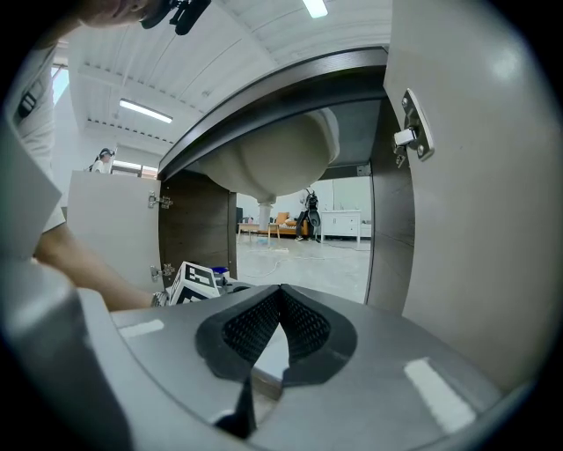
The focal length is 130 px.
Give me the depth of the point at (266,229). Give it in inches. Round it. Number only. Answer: 19
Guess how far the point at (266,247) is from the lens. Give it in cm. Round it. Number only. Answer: 266
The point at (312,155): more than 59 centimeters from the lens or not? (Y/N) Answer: N
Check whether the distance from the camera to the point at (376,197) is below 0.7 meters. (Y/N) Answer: Y
